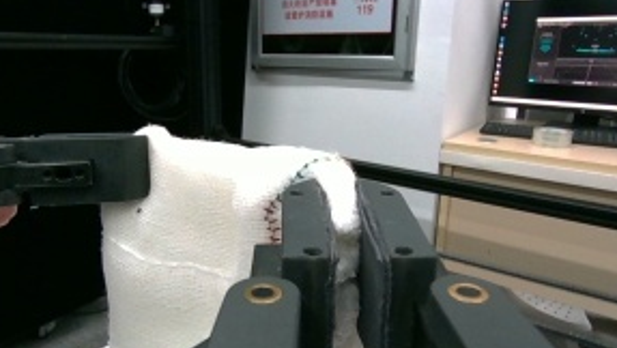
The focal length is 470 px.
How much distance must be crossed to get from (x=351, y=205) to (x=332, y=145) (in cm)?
154.3

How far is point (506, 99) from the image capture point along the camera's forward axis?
1693 millimetres

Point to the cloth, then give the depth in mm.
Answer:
(198,243), 169 mm

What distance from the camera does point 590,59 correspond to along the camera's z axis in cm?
151.3

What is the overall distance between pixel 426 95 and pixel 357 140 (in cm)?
27.9

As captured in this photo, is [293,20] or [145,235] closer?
[145,235]

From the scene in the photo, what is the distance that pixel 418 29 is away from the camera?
54.66 inches

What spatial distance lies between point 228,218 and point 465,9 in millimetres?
1403

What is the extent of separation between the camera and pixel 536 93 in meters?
1.629

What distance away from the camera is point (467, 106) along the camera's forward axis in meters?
1.549

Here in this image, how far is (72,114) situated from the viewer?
1378mm

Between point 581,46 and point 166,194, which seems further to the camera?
point 581,46

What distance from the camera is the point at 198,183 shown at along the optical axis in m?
0.167

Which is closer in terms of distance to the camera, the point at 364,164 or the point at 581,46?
the point at 364,164

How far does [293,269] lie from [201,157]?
100 millimetres

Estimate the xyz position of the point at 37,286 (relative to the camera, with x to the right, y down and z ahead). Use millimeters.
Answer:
(-928, 387, 1560)

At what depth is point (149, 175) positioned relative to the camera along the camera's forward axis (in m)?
0.173

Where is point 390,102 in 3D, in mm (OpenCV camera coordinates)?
(256, -225, 1483)
